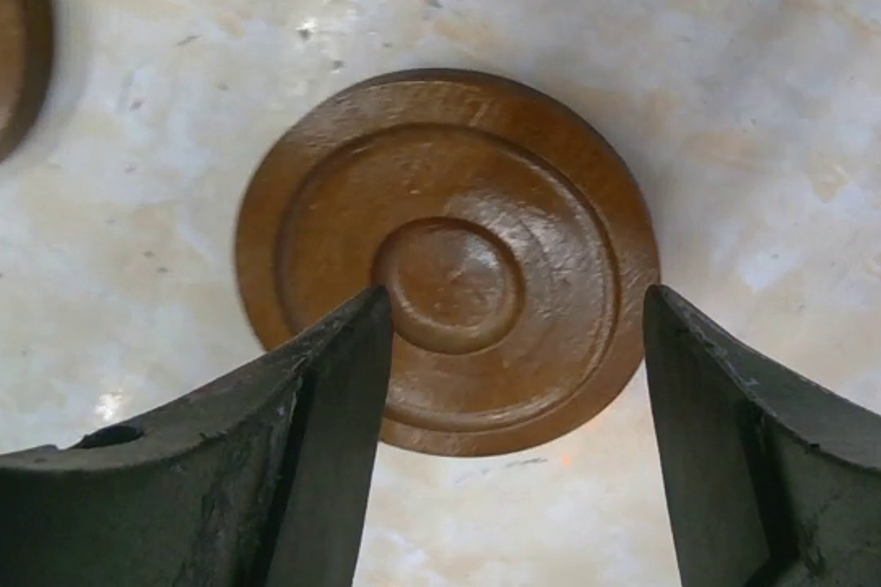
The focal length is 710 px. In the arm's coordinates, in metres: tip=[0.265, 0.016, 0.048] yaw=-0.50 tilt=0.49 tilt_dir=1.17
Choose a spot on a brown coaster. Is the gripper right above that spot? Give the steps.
Brown coaster: at (441, 189)
Going straight down, the gripper lands at: (524, 241)
Offset right in the picture ≈ -0.020 m
Offset up in the picture ≈ 0.014 m
Picture right, in the arm's axes = (cos(yaw), sin(yaw)) = (cos(-0.50), sin(-0.50)) = (0.878, -0.479)
Picture up, in the arm's axes = (-sin(yaw), cos(yaw)) = (0.479, 0.878)
Move = offset right · picture right + offset up · picture up = -0.020 · (0.878, -0.479) + 0.014 · (0.479, 0.878) = (-0.011, 0.022) m
Goal = tip + move = (0.265, 0.016) + (-0.011, 0.022) = (0.254, 0.038) m
Distance to move = √((-0.011)² + 0.022²) = 0.025 m
Lined up (within 0.02 m)? 0.025 ≥ 0.02, so no
